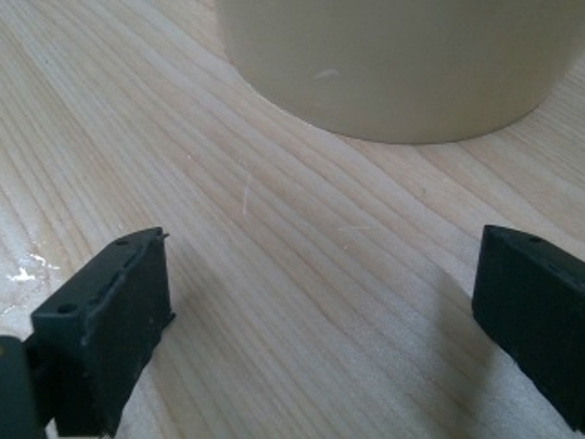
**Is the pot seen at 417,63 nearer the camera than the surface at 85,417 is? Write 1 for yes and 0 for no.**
0

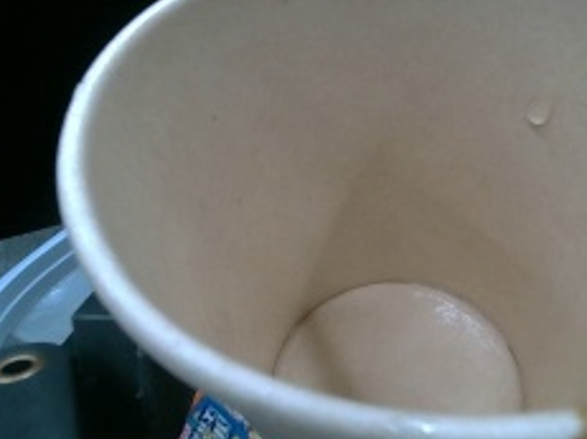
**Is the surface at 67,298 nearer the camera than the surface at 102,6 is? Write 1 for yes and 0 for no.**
1

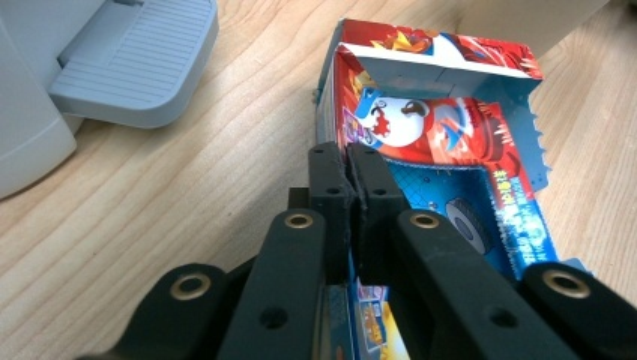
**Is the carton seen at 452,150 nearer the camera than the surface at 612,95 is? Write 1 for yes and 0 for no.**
1

